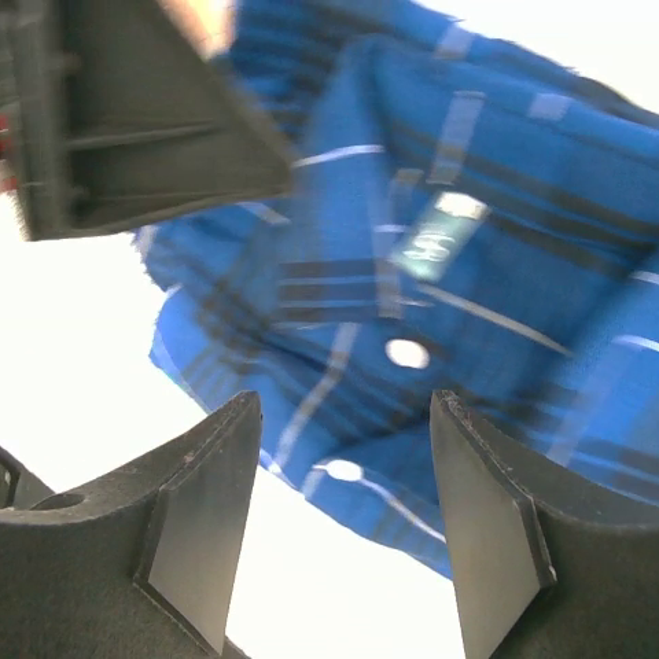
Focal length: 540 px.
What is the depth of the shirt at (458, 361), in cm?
22.3
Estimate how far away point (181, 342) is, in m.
0.268
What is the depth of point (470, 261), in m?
0.215
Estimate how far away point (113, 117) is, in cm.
14.0
